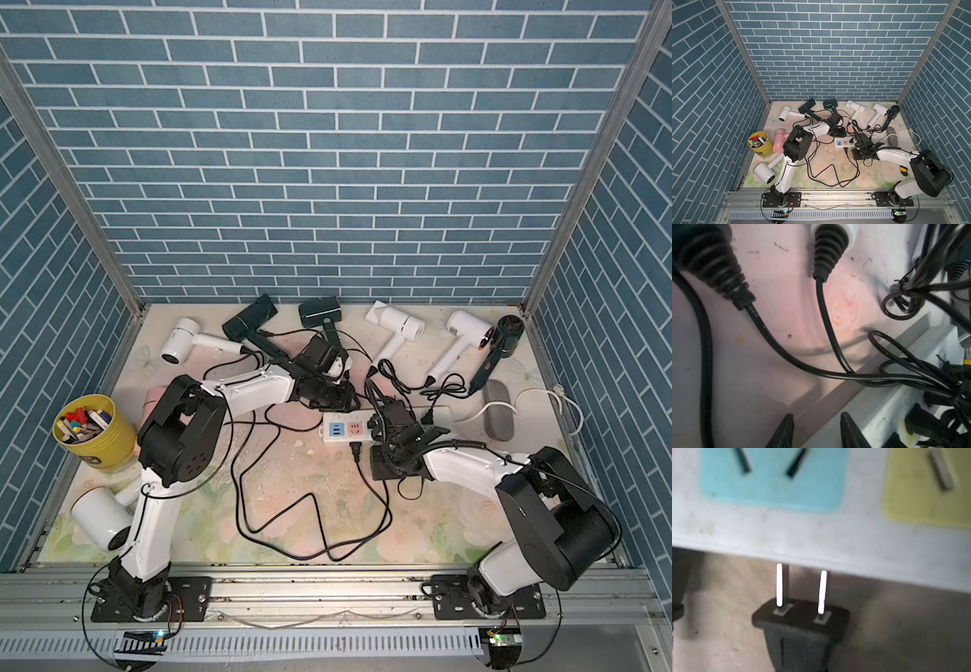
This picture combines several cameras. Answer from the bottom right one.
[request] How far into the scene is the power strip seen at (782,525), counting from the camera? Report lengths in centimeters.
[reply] about 6.4 centimeters
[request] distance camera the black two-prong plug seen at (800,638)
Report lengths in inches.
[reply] about 3.0 inches
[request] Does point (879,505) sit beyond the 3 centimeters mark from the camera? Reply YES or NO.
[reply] YES
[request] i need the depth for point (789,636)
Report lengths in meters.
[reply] about 0.077 meters
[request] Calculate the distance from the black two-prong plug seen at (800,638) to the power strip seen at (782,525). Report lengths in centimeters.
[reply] about 3.1 centimeters
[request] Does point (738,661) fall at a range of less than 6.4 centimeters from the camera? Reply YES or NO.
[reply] NO
